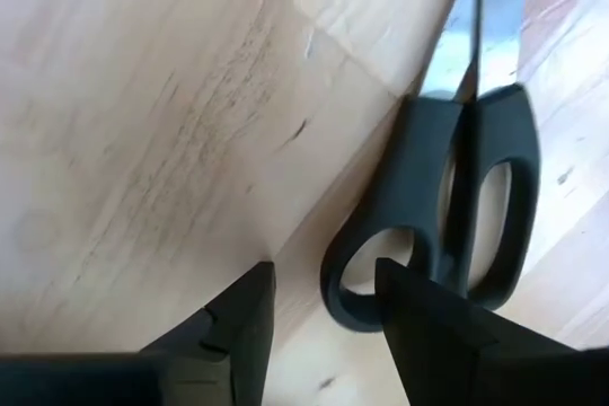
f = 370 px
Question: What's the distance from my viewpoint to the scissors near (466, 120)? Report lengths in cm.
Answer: 9.2 centimetres.

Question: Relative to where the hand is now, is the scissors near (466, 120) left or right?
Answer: Right.

